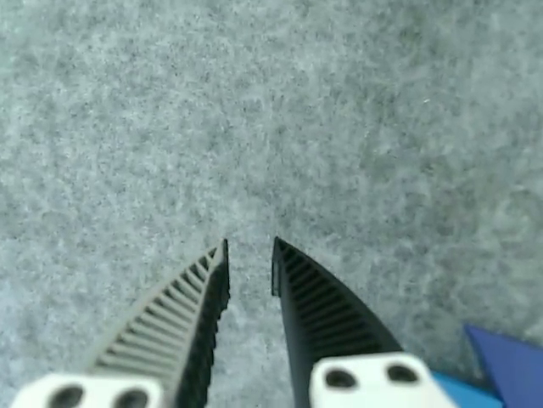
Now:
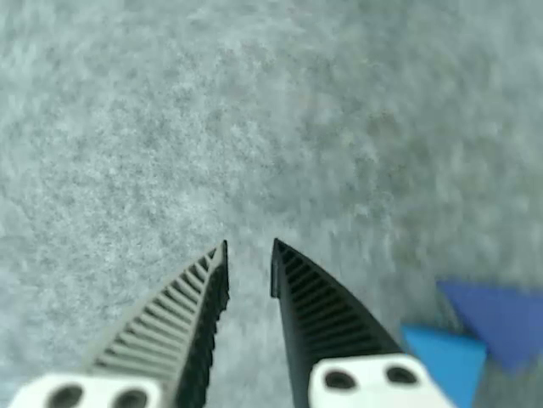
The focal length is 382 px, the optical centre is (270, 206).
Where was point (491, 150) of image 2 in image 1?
[534, 206]
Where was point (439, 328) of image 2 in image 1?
[459, 376]
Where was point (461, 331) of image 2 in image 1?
[481, 383]
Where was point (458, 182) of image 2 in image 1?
[498, 232]
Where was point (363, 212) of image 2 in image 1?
[401, 247]
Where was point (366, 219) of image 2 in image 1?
[402, 255]
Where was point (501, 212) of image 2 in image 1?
[535, 268]
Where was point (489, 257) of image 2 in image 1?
[517, 310]
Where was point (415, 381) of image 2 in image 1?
on the gripper
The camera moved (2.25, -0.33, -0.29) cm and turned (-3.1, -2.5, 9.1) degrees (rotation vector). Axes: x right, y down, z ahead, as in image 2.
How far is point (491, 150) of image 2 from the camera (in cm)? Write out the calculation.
Same point in image 1: (534, 206)
Lens distortion: small
Corrected for the turn = (534, 206) rotated by (3.1, 2.5, -9.1) degrees = (555, 140)
Parallax in x = 555 − 491 = 64 px
Pixels from centre = 555 − 270 = 285 px
Depth = (focal length × move right − pixels from centre × move ahead) ÷ parallax = (382 × 2.25 − 285 × (-0.29)) ÷ 64 = (859.5 − (-82.65)) ÷ 64 = 942.15 ÷ 64 = 14.7 cm
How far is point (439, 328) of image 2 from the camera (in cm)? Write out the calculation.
Same point in image 1: (459, 376)
Lens distortion: small
Corrected for the turn = (459, 376) rotated by (3.1, 2.5, -9.1) degrees = (499, 323)
Parallax in x = 499 − 439 = 60 px
Pixels from centre = 499 − 270 = 229 px
Depth = (focal length × move right − pixels from centre × move ahead) ÷ parallax = (382 × 2.25 − 229 × (-0.29)) ÷ 60 = (859.5 − (-66.41)) ÷ 60 = 925.91 ÷ 60 = 15.4 cm
